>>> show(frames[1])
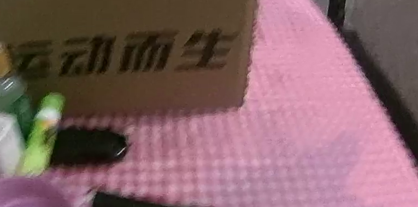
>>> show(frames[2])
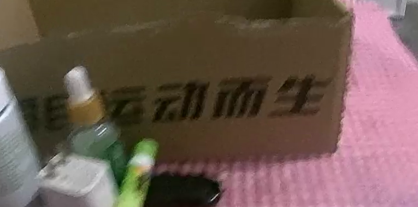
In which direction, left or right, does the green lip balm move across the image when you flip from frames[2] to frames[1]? left
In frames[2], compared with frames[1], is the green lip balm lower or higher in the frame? lower
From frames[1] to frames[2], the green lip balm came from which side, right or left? left
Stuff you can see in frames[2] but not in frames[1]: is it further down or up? up
